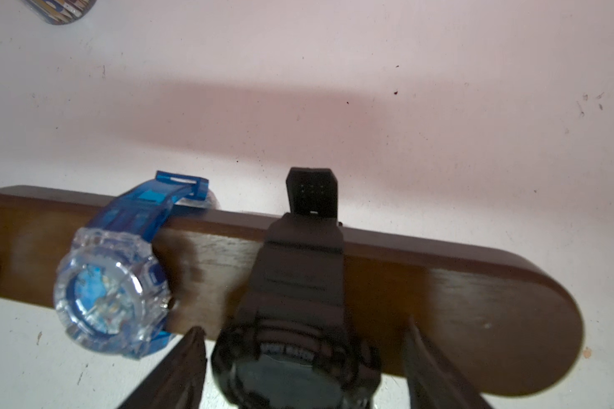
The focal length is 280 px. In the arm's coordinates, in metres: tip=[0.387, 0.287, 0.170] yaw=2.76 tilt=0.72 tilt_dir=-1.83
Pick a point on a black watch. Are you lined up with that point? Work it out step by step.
Black watch: pixel (292, 374)
Spot straight below the gripper: (308, 341)
Error right in the image ≈ -0.003 m
Error up in the image ≈ -0.003 m
Image right, in the arm's axes = (cos(yaw), sin(yaw)) = (cos(2.76), sin(2.76)) = (-0.928, 0.372)
Image up, in the arm's axes = (-sin(yaw), cos(yaw)) = (-0.372, -0.928)
Move = error right · image right + error up · image up = -0.003 · (-0.928, 0.372) + (-0.003) · (-0.372, -0.928) = (0.004, 0.002) m
Goal = tip + move = (0.387, 0.287) + (0.004, 0.002) = (0.391, 0.289) m
Distance to move = √(0.004² + 0.002²) = 0.004 m
Lined up (within 0.02 m)? 0.004 < 0.02, so yes
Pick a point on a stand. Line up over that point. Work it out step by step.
Stand: pixel (462, 299)
Spot straight below the gripper: (308, 341)
Error right in the image ≈ 0.049 m
Error up in the image ≈ 0.014 m
Image right, in the arm's axes = (cos(yaw), sin(yaw)) = (cos(2.76), sin(2.76)) = (-0.928, 0.372)
Image up, in the arm's axes = (-sin(yaw), cos(yaw)) = (-0.372, -0.928)
Move = error right · image right + error up · image up = 0.049 · (-0.928, 0.372) + 0.014 · (-0.372, -0.928) = (-0.051, 0.005) m
Goal = tip + move = (0.387, 0.287) + (-0.051, 0.005) = (0.336, 0.292) m
Distance to move = √((-0.051)² + 0.005²) = 0.051 m
Lined up before the move (within 0.02 m)? 0.051 ≥ 0.02, so no
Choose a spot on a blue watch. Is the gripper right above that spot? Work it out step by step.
Blue watch: pixel (110, 299)
Spot straight below the gripper: (308, 341)
Error right in the image ≈ -0.065 m
Error up in the image ≈ 0.013 m
Image right, in the arm's axes = (cos(yaw), sin(yaw)) = (cos(2.76), sin(2.76)) = (-0.928, 0.372)
Image up, in the arm's axes = (-sin(yaw), cos(yaw)) = (-0.372, -0.928)
Move = error right · image right + error up · image up = -0.065 · (-0.928, 0.372) + 0.013 · (-0.372, -0.928) = (0.055, -0.036) m
Goal = tip + move = (0.387, 0.287) + (0.055, -0.036) = (0.442, 0.251) m
Distance to move = √(0.055² + (-0.036)²) = 0.066 m
Lined up (within 0.02 m)? 0.066 ≥ 0.02, so no
